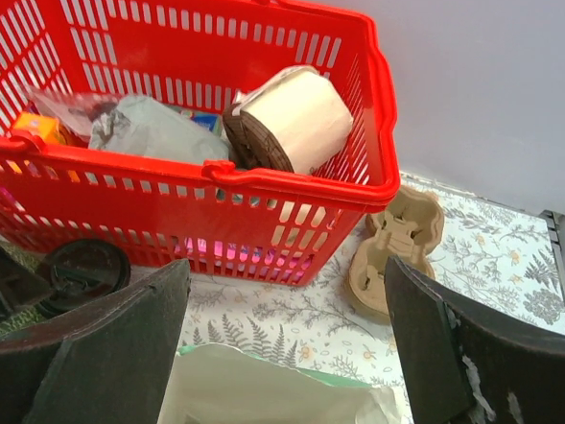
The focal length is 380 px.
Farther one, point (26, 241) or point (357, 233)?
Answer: point (357, 233)
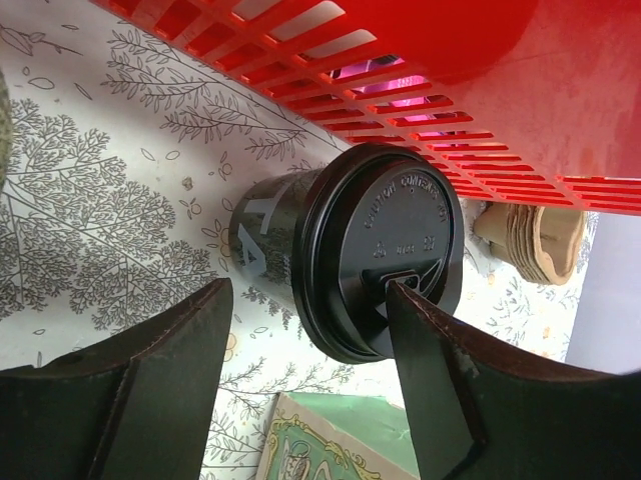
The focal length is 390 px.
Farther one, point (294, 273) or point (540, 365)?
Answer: point (294, 273)
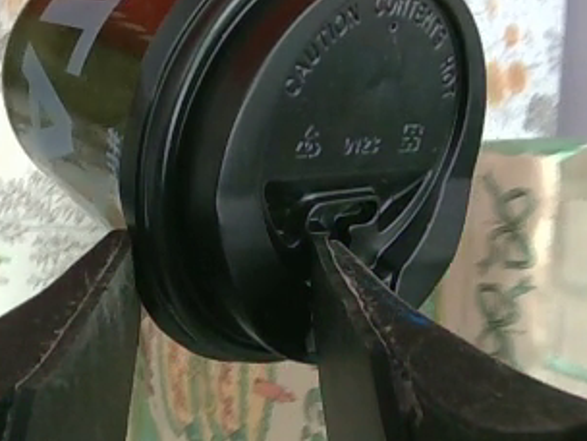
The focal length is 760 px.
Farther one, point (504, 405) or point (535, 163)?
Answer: point (535, 163)
